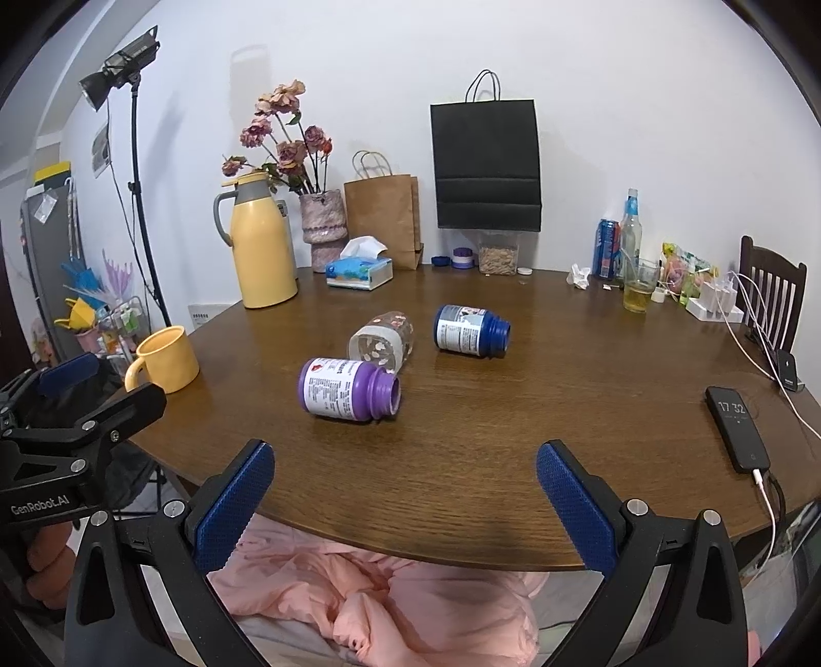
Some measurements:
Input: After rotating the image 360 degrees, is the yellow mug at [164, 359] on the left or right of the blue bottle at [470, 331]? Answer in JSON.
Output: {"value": "left"}
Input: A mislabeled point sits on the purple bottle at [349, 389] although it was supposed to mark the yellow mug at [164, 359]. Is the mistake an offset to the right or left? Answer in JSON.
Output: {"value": "right"}
